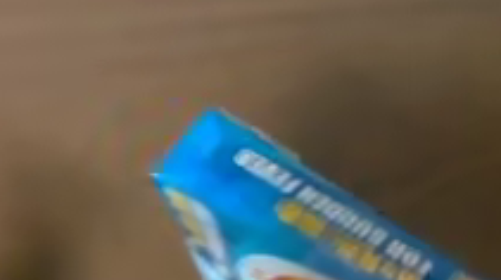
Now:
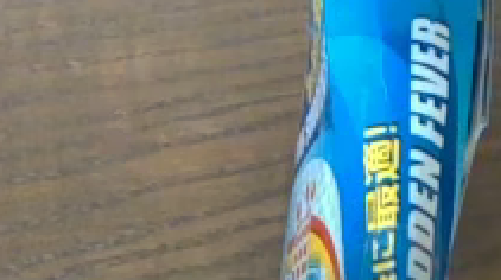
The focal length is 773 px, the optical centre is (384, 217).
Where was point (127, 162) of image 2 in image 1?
hidden
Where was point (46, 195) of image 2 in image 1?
hidden
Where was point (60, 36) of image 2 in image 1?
hidden
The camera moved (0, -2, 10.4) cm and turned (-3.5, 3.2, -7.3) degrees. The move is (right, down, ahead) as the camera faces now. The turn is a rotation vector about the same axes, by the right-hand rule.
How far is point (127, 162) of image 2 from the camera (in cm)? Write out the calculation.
In image 1: hidden, so can't triangulate
Depth by eye ≈ 20.1 cm
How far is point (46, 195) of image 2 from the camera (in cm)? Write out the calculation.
In image 1: hidden, so can't triangulate
Depth by eye ≈ 19.6 cm
